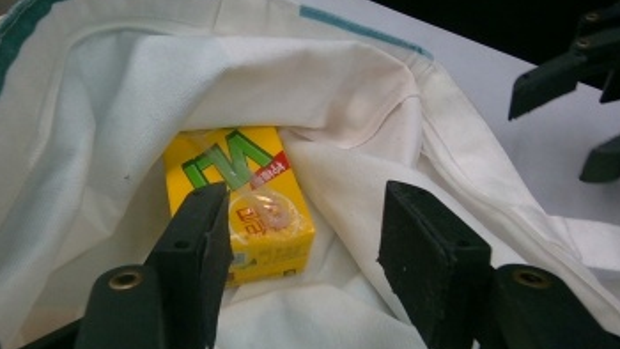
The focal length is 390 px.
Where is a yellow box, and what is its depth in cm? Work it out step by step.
Position in the image: (236, 156)
Opposite edges: (225, 130), (253, 278)
Apparent size = sqrt((253 - 225)^2 + (278 - 130)^2) = 151 px
Physical size ≈ 8.1 cm
Depth = focal length * physical size / apparent size = 390 * 8.1 / 151 = 20.9 cm
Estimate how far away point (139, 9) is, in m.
0.178
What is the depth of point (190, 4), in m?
0.188
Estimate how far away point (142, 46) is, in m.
0.183
